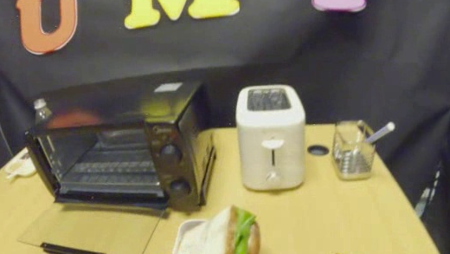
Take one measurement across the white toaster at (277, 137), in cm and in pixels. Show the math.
Physical span ≈ 11.2 cm
Opposite edges: (238, 137), (304, 137)
Span in pixels = 304 - 238 = 66 px
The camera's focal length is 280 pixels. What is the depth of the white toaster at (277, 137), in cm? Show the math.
Depth = focal length * physical span / span in pixels = 280 * 11.2 / 66 = 47.5 cm
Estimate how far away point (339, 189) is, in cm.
50.6
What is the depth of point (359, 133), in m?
0.531
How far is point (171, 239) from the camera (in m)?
0.412
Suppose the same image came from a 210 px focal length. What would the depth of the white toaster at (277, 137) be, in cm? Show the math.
Depth = focal length * physical span / span in pixels = 210 * 11.2 / 66 = 35.6 cm
